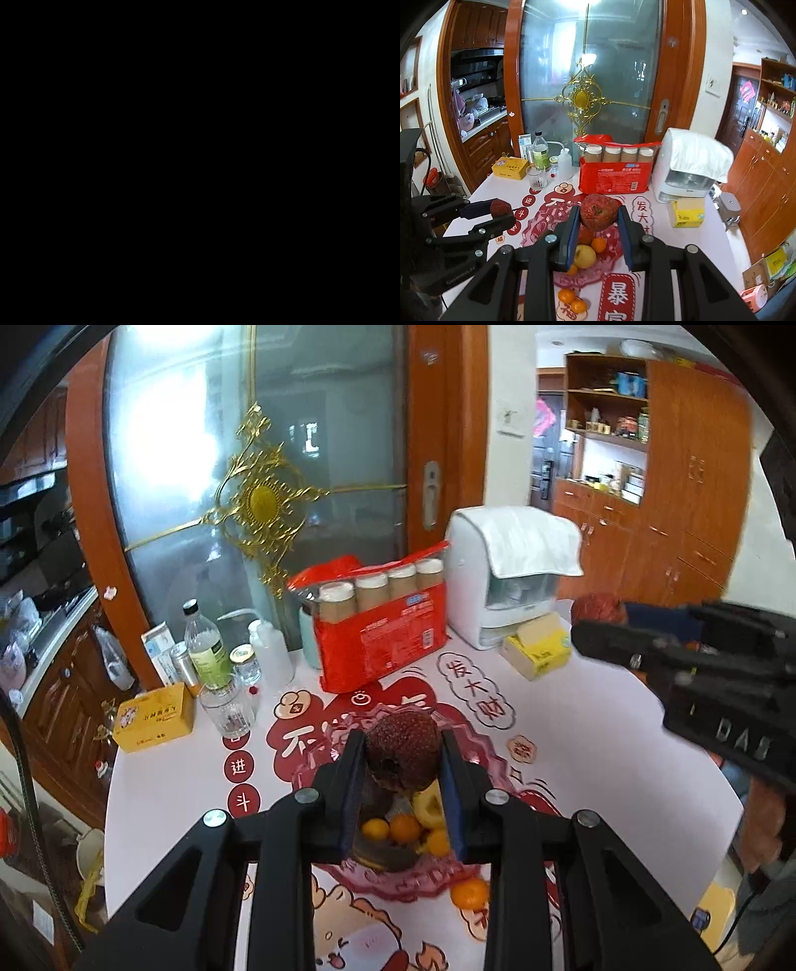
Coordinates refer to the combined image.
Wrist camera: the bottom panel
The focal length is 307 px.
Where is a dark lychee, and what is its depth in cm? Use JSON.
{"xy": [404, 755], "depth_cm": 10.6}
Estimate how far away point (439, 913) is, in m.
0.271
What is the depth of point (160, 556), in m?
0.440
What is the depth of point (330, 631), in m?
0.474
